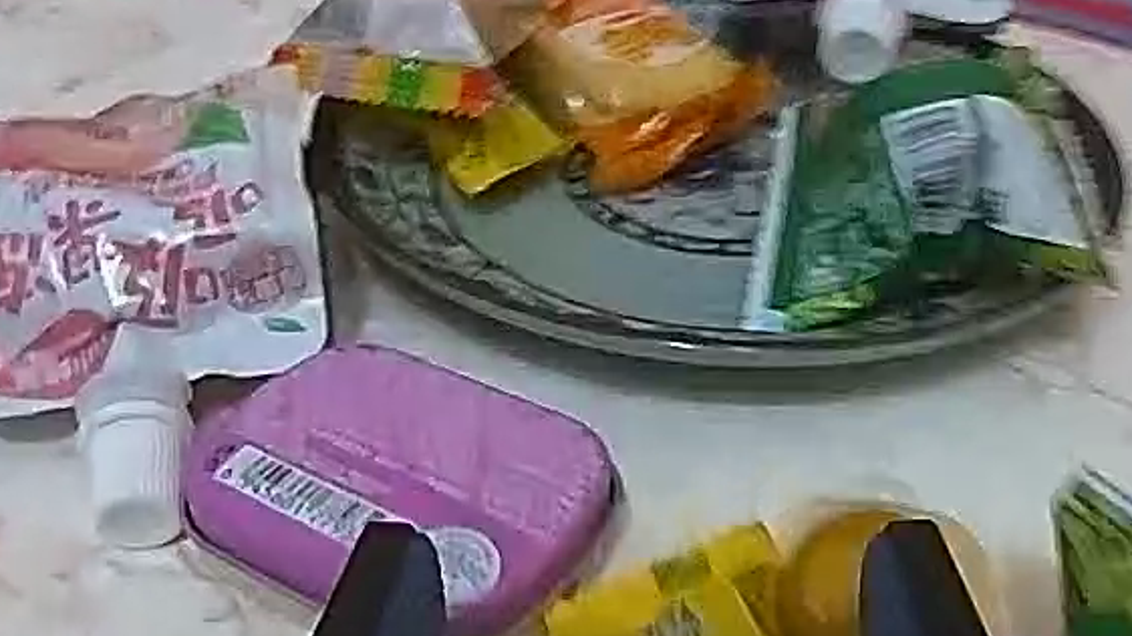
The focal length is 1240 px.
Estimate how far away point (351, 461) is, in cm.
17.2
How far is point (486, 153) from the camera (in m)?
0.253
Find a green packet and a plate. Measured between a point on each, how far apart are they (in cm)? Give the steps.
Green packet: pixel (929, 178), depth ≈ 21.0 cm
Plate: pixel (637, 276), depth ≈ 24.0 cm
Gap in the image plane ≈ 5.4 cm
Depth gap = 24.0 - 21.0 = 3.0 cm
Distance = √(gap in the image plane² + depth gap²) = √(5.4² + 3.0²) = 6.2 cm
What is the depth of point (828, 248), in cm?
22.2
